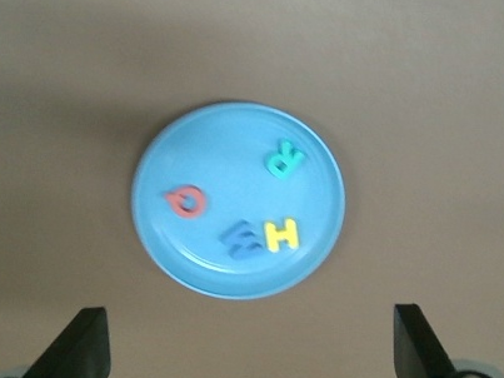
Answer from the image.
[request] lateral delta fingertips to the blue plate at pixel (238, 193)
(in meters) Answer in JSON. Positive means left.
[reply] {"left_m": 0.031}
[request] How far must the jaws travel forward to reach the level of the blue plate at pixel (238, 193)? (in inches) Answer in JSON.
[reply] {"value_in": 12.2}
